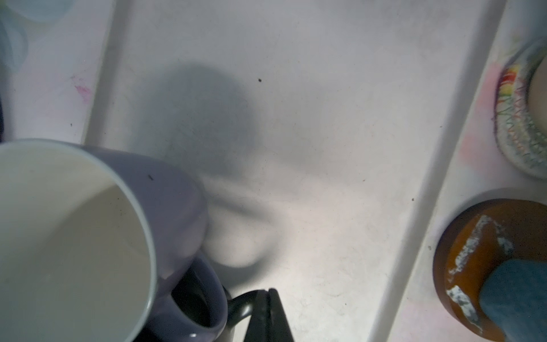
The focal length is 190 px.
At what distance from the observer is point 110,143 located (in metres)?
0.16

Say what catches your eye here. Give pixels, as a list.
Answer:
- lavender cup (165, 207)

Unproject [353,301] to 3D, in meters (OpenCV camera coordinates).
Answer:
(0.075, 0.092, 0.164)

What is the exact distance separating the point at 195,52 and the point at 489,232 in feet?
0.87

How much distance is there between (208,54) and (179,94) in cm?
3.7

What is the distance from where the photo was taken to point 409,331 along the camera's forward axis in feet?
0.55

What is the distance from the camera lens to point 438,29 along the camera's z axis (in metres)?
0.15

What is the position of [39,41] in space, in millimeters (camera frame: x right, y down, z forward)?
(-180, -108, 153)

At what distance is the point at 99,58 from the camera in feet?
0.50

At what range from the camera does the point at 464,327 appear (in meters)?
0.15

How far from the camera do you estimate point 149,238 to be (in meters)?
0.07

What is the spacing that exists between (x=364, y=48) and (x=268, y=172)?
0.12 metres

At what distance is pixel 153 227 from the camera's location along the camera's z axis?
0.08m

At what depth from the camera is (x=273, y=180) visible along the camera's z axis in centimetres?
15.7

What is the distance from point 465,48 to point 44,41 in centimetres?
33.1
